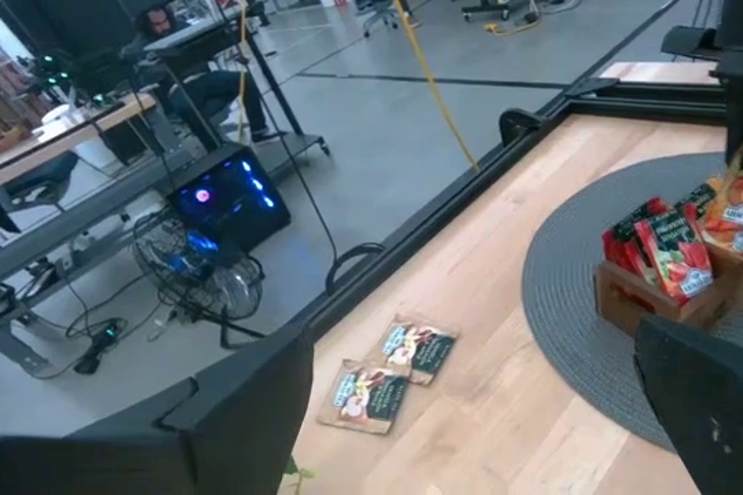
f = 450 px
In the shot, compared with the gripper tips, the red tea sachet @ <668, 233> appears higher.
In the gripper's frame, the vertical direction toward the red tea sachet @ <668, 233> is down.
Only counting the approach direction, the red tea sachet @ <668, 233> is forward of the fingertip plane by 222mm.
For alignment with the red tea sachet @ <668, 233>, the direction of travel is right.
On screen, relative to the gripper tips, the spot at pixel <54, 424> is lower.
